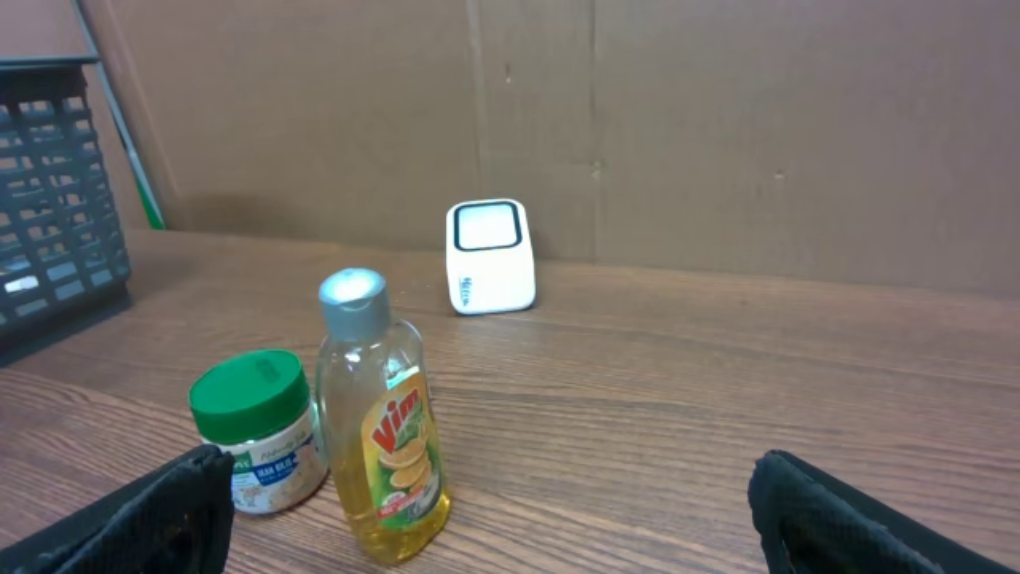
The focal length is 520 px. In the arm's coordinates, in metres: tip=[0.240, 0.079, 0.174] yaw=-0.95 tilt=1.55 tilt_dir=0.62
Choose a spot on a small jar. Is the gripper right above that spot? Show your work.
Small jar: at (252, 407)
Where the gripper would land: below the picture
Offset right in the picture: about -0.153 m
Offset up in the picture: about 0.161 m
Picture right, in the arm's axes = (cos(yaw), sin(yaw)) = (cos(-0.95), sin(-0.95)) = (0.582, -0.813)
Picture up, in the arm's axes = (-sin(yaw), cos(yaw)) = (0.813, 0.582)
Move = offset right * picture right + offset up * picture up = -0.153 * (0.582, -0.813) + 0.161 * (0.813, 0.582) = (0.042, 0.218) m
New position = tip + move = (0.240, 0.079) + (0.042, 0.218) = (0.282, 0.297) m
Distance to move = sqrt(0.042^2 + 0.218^2) = 0.222 m
Lined up (within 0.02 m)? 0.222 >= 0.02, so no
